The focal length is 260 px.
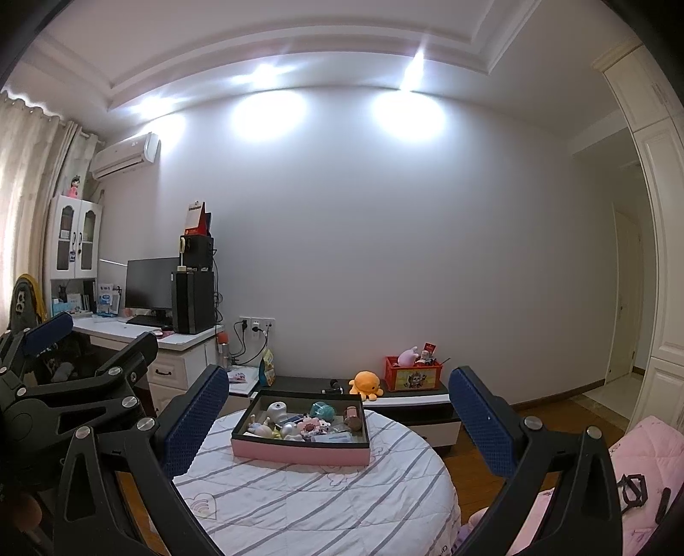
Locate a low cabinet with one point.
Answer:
(421, 404)

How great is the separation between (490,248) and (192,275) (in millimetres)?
1969

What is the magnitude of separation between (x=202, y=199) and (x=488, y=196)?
211.0cm

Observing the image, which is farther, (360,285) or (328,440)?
(360,285)

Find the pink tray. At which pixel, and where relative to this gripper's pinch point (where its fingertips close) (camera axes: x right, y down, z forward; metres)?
(299, 454), offset (-0.075, 0.281, 0.316)

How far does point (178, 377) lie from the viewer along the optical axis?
1.163 metres

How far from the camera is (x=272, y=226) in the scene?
1662 mm

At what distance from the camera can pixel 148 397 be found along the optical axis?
1.688m

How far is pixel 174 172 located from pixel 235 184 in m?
0.613

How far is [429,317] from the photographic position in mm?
1687

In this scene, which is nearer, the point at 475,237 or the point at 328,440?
the point at 328,440

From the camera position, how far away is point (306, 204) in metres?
1.655

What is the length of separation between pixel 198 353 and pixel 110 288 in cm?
130.9

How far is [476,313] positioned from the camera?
168.4 cm

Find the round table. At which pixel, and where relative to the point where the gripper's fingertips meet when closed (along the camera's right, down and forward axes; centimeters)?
(324, 496), offset (-2.1, 31.3, 22.6)

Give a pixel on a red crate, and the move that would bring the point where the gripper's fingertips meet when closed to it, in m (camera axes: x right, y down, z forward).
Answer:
(412,374), offset (0.455, 0.453, 1.356)

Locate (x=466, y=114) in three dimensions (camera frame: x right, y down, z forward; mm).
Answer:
(1061, -1458, 1602)

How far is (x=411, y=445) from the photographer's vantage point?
19.86 inches

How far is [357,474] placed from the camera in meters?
0.416

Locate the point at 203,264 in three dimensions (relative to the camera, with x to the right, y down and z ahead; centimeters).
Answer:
(-81.9, -17.6, 147.7)

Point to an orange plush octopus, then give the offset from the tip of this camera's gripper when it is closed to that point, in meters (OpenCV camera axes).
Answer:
(364, 383), offset (0.152, 0.469, 1.279)
